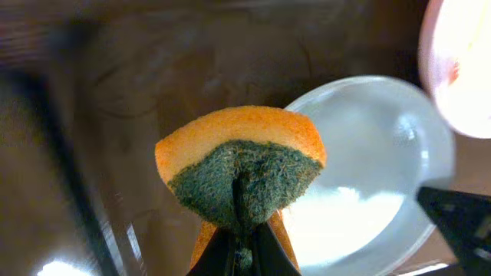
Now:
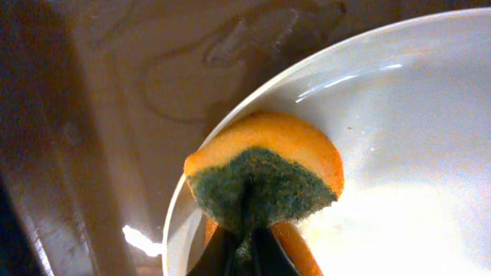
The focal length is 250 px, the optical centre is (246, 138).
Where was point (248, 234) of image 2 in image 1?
on the gripper
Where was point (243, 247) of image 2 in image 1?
on the gripper
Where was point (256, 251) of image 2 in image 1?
on the gripper
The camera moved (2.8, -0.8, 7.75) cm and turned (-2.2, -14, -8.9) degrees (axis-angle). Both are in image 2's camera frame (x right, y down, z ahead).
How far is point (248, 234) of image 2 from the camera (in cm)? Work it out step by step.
Same point in image 1: it moves with the camera, so can't triangulate
Depth ≈ 7.3 cm
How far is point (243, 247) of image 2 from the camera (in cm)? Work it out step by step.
Same point in image 1: it moves with the camera, so can't triangulate
Depth ≈ 6.8 cm
